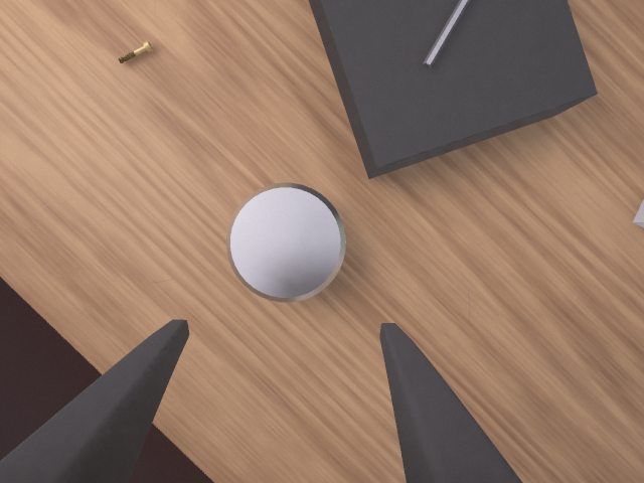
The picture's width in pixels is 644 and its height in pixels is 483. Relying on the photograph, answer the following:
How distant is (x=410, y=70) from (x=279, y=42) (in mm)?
111

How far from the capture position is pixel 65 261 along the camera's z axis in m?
0.275

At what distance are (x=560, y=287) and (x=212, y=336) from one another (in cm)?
28.1

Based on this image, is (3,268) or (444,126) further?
(3,268)

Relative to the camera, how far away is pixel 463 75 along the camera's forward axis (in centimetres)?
22.9

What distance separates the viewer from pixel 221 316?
0.276 meters

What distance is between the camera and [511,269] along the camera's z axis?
0.902 feet

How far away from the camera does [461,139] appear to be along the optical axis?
0.230m

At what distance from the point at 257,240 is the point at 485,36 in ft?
0.673

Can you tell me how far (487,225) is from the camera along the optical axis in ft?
0.900

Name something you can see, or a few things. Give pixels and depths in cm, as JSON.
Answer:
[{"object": "can", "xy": [286, 243], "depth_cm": 24.0}, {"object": "bolt", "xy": [137, 51], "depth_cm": 26.7}, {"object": "box", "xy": [465, 79], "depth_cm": 22.9}]

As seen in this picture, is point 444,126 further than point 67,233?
No

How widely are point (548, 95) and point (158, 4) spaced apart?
11.71 inches

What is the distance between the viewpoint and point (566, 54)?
229 mm

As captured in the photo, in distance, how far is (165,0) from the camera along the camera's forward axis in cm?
27.2

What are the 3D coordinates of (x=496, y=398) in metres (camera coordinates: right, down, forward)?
(0.140, 0.126, 0.276)

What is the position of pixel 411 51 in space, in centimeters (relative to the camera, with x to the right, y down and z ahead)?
(5.9, -12.6, 22.9)
